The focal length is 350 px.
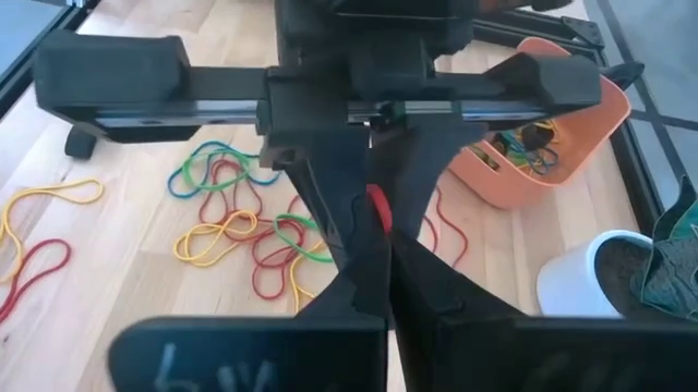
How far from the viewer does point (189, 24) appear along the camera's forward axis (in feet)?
1.555

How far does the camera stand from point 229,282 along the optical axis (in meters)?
0.315

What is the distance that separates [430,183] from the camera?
0.129 m

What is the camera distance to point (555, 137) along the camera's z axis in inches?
17.90

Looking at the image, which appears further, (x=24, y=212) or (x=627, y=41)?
(x=627, y=41)

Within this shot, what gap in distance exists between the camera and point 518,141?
1.409 ft

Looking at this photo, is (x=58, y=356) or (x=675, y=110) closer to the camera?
(x=58, y=356)

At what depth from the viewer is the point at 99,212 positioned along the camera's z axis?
1.079ft

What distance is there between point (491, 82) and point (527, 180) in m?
0.220

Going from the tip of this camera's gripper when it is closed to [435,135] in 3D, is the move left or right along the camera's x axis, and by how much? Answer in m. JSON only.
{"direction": "right", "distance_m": 0.020}

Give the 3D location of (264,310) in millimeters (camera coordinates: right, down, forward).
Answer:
(-72, 102, 307)

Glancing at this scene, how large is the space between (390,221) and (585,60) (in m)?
0.094

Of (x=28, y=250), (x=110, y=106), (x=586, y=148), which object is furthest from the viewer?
(x=586, y=148)

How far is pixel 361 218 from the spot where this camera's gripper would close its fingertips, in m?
0.019

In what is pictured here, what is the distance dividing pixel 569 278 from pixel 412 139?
0.271 meters

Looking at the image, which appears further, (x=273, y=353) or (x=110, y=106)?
(x=110, y=106)

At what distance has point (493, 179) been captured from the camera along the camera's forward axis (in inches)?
14.10

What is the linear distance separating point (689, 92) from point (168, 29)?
8.725 feet

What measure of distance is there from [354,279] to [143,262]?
0.996 feet

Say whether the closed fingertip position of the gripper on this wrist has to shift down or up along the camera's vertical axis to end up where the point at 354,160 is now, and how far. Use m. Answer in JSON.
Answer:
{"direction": "up", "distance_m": 0.030}

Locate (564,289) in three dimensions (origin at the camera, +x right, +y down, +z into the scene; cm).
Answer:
(19.5, 8.6, 31.6)

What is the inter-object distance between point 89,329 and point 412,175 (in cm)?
30.0

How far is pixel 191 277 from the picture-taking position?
1.024ft

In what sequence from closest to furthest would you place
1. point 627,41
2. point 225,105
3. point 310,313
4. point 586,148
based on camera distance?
point 310,313, point 225,105, point 586,148, point 627,41

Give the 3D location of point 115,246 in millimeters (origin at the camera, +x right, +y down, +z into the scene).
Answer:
(-209, 47, 316)

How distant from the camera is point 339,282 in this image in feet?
0.237

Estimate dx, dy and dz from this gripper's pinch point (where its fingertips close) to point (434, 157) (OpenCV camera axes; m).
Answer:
(0.020, -0.032, 0.017)
